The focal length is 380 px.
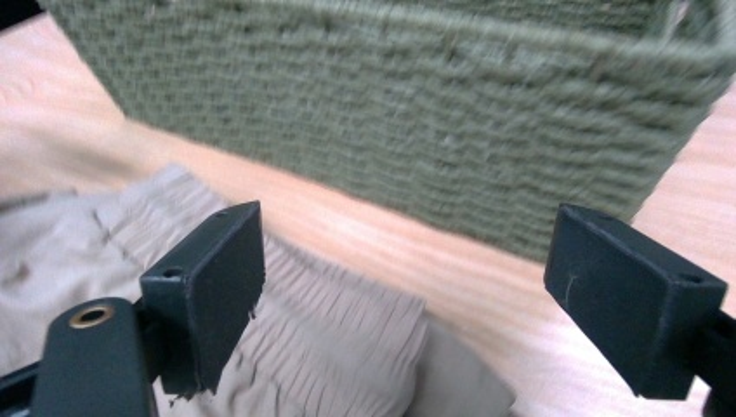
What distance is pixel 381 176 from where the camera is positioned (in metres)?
0.211

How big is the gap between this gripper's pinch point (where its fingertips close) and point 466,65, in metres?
0.070

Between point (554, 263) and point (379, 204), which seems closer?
point (554, 263)

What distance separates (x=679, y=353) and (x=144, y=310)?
9.1 centimetres

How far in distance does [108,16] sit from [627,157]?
0.288 metres

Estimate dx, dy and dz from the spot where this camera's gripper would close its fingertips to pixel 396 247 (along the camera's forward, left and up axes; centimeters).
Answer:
(10.2, -0.8, -1.3)

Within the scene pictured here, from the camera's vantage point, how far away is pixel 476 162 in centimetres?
16.7

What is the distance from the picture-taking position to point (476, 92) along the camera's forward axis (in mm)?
142

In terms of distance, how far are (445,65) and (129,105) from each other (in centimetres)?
28.2

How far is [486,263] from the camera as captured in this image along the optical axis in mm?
202

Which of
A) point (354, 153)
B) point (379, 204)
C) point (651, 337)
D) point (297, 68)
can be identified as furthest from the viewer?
point (379, 204)

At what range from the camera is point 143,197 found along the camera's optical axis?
0.189 m

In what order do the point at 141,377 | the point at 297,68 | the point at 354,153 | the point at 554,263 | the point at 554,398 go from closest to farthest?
1. the point at 141,377
2. the point at 554,263
3. the point at 554,398
4. the point at 297,68
5. the point at 354,153

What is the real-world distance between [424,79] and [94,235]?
0.165 metres

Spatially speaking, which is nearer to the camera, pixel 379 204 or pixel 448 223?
pixel 448 223

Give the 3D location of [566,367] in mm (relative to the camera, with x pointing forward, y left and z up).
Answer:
(164, -88, -69)

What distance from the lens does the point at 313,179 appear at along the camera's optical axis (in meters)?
0.252

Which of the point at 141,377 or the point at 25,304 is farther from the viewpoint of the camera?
the point at 25,304

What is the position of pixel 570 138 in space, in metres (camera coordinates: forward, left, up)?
(0.136, -0.074, 0.026)

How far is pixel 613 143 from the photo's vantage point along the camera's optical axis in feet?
0.423

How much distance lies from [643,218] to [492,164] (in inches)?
4.54

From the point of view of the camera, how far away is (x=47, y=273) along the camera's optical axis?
0.168 m

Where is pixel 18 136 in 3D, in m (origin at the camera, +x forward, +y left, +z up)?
(0.330, 0.307, 0.064)

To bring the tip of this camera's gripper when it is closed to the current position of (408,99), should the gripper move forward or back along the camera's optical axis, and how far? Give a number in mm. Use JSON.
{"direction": "forward", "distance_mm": 49}

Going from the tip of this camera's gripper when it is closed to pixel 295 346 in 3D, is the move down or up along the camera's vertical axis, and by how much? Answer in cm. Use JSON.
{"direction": "down", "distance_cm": 4.7}

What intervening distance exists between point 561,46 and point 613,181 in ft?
0.188

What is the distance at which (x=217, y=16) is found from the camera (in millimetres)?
184
